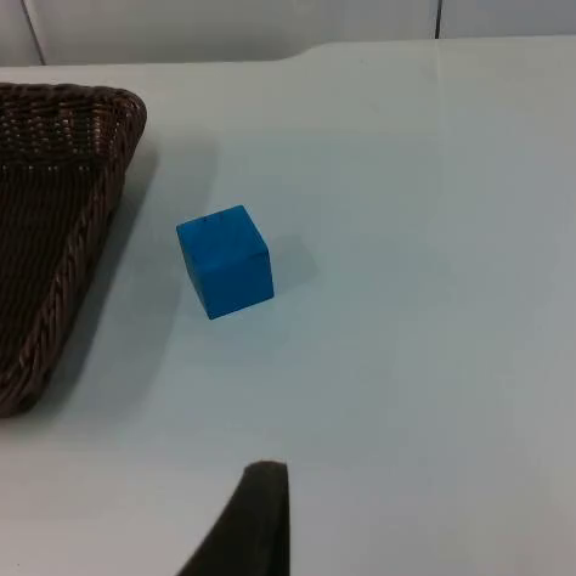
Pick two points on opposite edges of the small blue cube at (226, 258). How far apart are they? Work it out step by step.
Actual size ≈ 6.8 cm
Edge pixels: (212, 213), (243, 308)
Apparent size = √((243 - 212)² + (308 - 213)²) = 100 px
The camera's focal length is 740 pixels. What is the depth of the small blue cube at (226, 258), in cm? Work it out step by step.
Distance from the camera = focal length · actual size / apparent size = 740 · 6.8 / 100 = 50.3 cm
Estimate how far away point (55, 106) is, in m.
0.578
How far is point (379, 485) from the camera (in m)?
0.421
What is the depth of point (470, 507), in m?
0.410
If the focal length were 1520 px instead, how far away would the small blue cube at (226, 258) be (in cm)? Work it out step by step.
Distance from the camera = focal length · actual size / apparent size = 1520 · 6.8 / 100 = 103.4 cm
